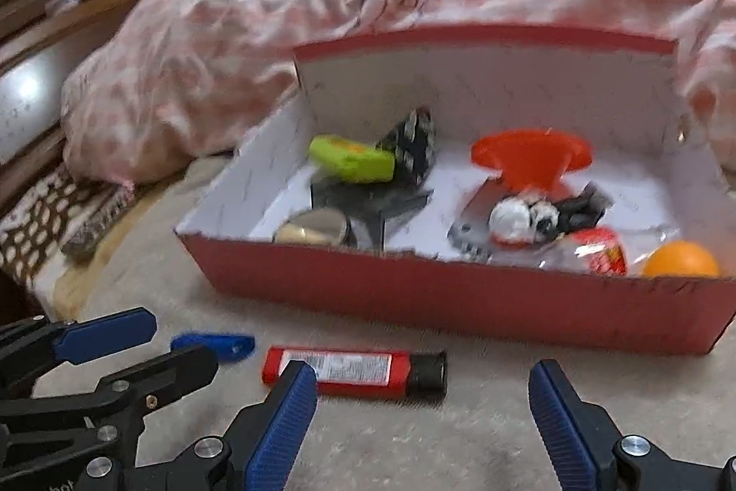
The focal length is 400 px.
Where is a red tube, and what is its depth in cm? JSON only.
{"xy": [342, 373], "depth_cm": 16.1}
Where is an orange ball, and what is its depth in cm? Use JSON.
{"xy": [677, 257], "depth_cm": 14.7}
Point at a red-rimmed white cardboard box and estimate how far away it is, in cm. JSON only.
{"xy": [596, 86], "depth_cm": 23.2}
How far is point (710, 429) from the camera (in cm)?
12.4
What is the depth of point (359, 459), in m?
0.142
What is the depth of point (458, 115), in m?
0.280
